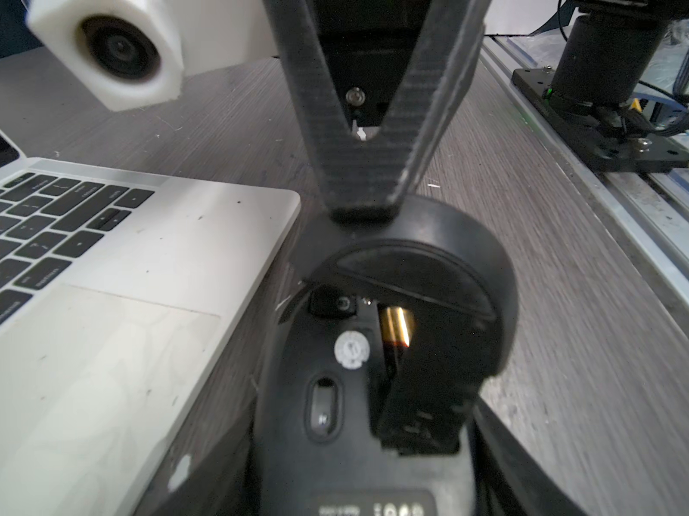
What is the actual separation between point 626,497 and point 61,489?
0.552 ft

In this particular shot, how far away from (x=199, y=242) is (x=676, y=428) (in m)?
0.212

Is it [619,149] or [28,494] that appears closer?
[28,494]

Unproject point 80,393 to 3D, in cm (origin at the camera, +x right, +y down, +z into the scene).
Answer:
(-9.3, 4.5, 11.0)

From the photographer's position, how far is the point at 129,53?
0.334 ft

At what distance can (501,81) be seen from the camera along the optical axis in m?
0.334

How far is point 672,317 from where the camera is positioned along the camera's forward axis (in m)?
0.123

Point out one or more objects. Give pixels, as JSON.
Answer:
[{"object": "gold battery", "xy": [395, 324]}, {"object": "black mouse", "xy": [413, 272]}]

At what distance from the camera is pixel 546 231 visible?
0.533ft

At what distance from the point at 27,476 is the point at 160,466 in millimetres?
37

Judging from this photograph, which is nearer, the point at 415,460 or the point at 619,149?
the point at 415,460

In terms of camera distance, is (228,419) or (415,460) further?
(228,419)

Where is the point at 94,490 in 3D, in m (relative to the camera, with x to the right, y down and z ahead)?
(-0.073, 0.064, 0.091)

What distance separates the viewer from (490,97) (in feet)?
0.984

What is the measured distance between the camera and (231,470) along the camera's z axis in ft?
0.233

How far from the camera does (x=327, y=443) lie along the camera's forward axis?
6.8 cm

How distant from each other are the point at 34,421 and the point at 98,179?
0.153 m

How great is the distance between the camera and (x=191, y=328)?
125 millimetres
